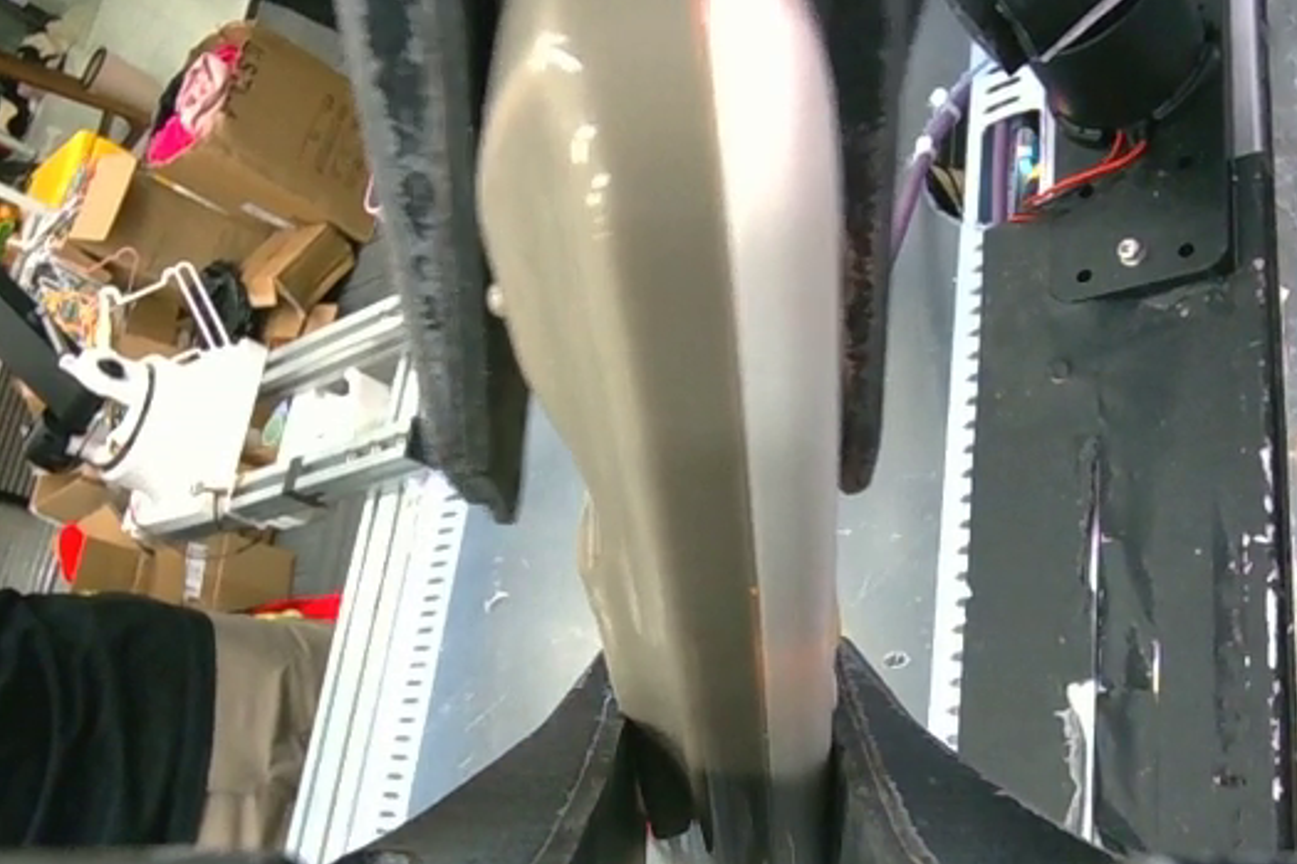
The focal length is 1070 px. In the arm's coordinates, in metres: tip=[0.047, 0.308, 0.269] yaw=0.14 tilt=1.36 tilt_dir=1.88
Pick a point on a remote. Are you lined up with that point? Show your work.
Remote: at (667, 308)
Going straight down, the gripper lands at: (1240, 848)
Error right in the image ≈ 0.052 m (measured parallel to the ground, though from here the point appears left of the landing spot)
Error up in the image ≈ -0.006 m (measured parallel to the ground, though from here the point appears above the landing spot)
Image right, in the arm's axes = (cos(yaw), sin(yaw)) = (cos(0.14), sin(0.14)) = (0.990, 0.140)
Image up, in the arm's axes = (-sin(yaw), cos(yaw)) = (-0.140, 0.990)
Move = error right × image right + error up × image up = 0.052 × (0.990, 0.140) + (-0.006) × (-0.140, 0.990) = (0.052, 0.001) m
New position = tip + move = (0.047, 0.308) + (0.052, 0.001) = (0.099, 0.309) m
Distance to move = √(0.052² + 0.001²) = 0.052 m
Lined up (within 0.02 m)? 0.052 ≥ 0.02, so no
